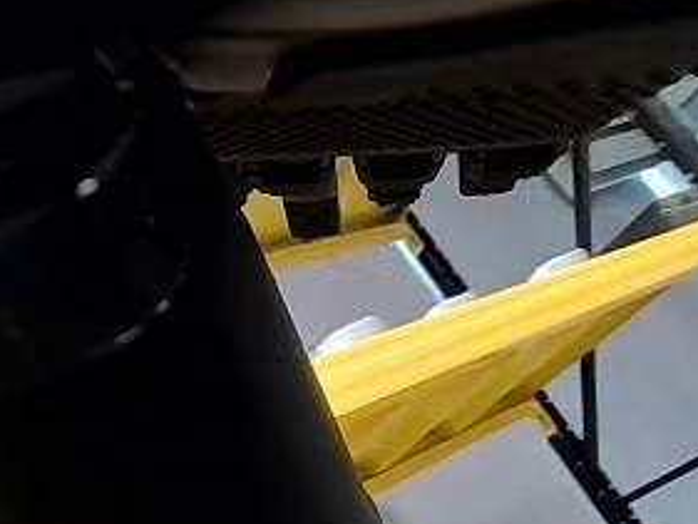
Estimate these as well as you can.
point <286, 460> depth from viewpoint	6.6 cm.
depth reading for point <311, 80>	6.4 cm.
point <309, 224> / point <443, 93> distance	6.9 cm.
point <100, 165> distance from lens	5.5 cm.
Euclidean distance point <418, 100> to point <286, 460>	3.5 cm.
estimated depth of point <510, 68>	6.4 cm.
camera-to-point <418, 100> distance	7.0 cm.
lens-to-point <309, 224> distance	13.5 cm.
